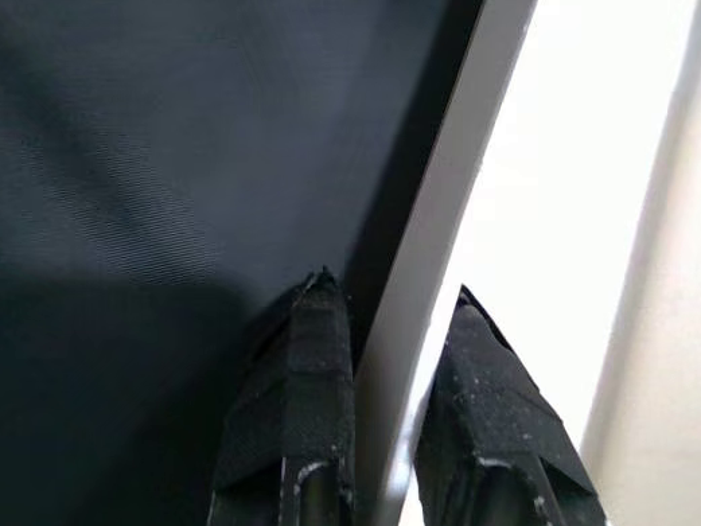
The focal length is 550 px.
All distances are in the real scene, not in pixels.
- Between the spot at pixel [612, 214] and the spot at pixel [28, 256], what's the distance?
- 6.0in.
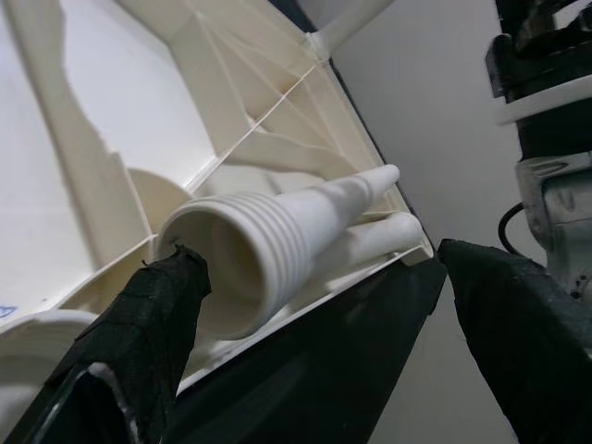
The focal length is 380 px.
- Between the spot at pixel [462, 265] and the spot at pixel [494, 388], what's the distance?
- 1.1in.
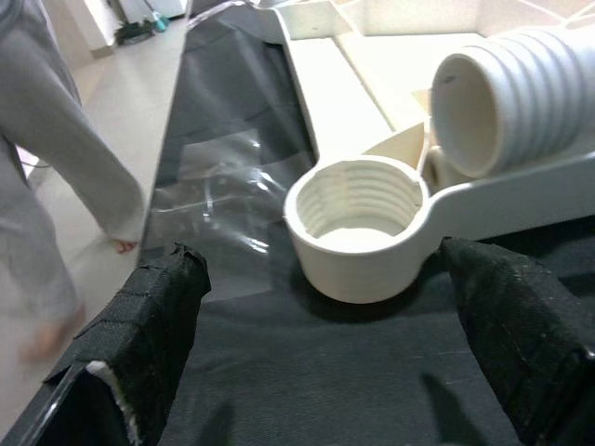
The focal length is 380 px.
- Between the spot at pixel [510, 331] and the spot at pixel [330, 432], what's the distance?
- 3.1in.
